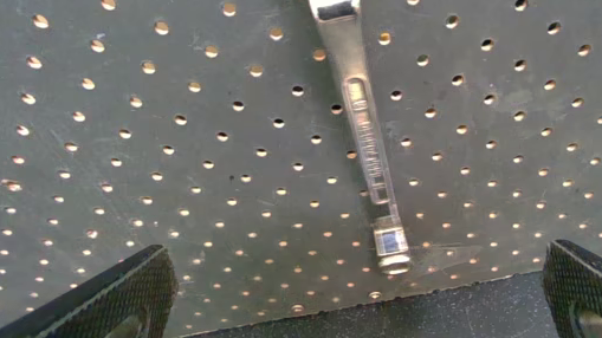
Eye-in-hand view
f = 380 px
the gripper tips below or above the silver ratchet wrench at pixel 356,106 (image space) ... below
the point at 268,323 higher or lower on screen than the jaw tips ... lower
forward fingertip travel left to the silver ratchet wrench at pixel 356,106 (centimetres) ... 7
